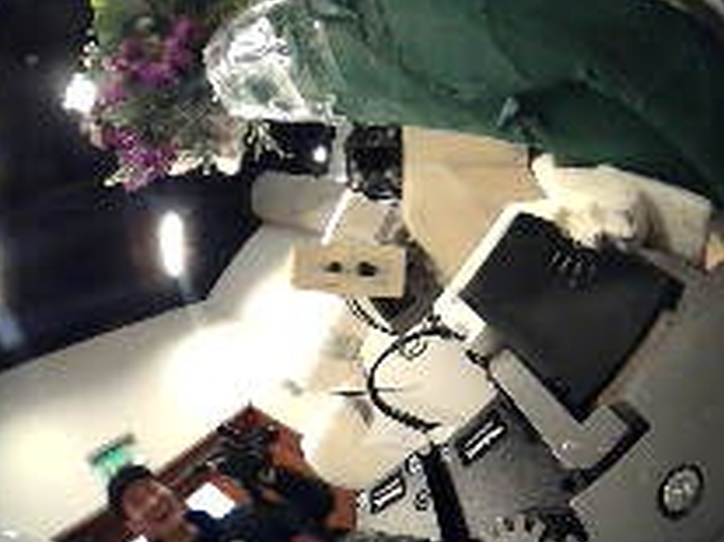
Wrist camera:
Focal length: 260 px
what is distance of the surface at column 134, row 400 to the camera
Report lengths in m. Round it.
Depth: 1.5 m.
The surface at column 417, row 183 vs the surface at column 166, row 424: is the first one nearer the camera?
Yes.
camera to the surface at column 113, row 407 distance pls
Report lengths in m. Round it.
I'd say 1.3 m.
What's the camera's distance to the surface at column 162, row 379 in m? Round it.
It's about 1.8 m away.
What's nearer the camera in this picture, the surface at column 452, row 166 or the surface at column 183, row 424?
The surface at column 452, row 166 is nearer the lens.
